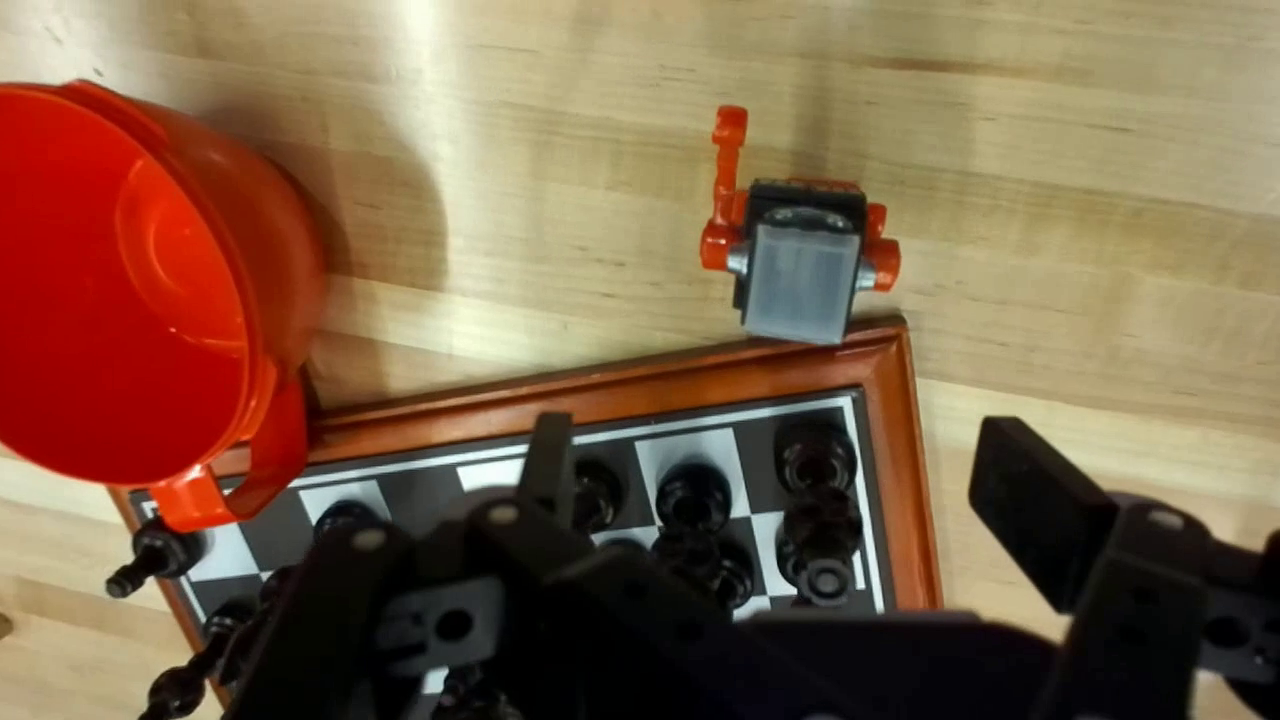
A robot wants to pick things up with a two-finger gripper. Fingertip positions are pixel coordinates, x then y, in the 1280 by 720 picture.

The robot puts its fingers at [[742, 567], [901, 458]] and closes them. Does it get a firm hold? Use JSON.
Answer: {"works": true}

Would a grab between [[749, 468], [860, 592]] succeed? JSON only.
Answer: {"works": true}

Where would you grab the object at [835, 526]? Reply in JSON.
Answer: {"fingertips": [[735, 483], [910, 561]]}

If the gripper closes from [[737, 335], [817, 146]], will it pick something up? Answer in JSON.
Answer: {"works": true}

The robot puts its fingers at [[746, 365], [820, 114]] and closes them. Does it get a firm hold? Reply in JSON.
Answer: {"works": true}

